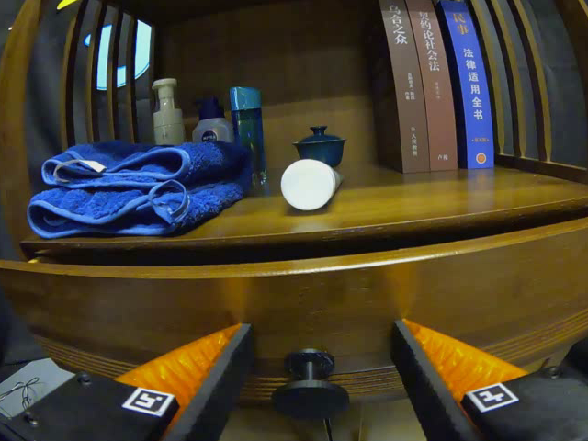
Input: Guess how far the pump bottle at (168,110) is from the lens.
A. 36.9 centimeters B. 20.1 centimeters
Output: A
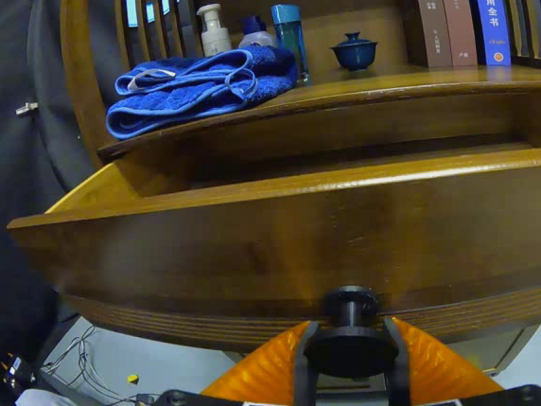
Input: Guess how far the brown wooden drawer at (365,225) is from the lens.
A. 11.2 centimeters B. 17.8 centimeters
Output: A
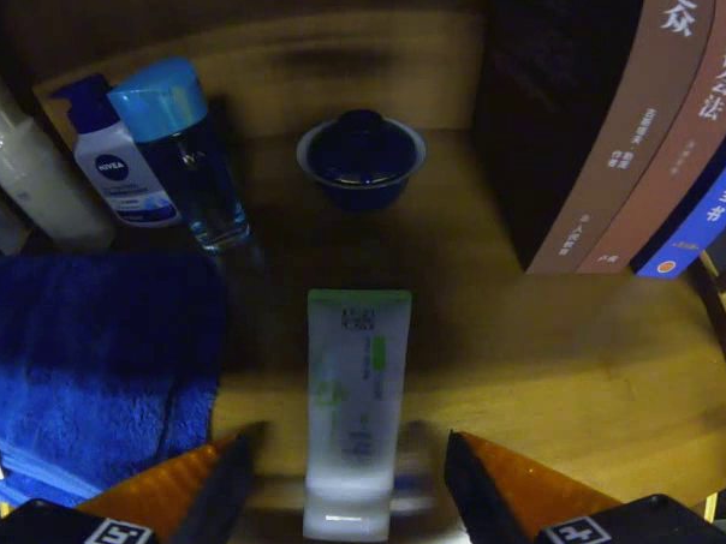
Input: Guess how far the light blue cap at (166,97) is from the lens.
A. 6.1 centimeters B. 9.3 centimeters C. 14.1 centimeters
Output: C
